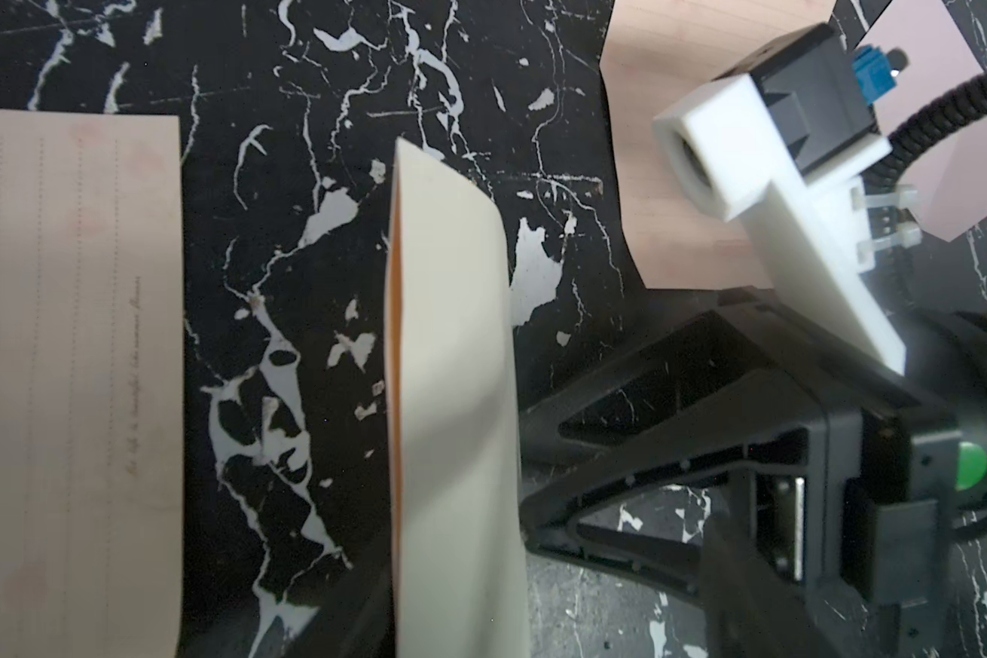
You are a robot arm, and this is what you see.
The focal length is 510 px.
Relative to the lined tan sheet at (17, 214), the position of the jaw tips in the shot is lower.
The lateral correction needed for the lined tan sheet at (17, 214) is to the left.
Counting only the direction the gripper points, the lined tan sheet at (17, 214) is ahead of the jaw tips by 60 mm.
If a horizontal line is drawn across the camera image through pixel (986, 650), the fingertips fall above it.
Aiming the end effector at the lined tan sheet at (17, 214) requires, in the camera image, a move up.
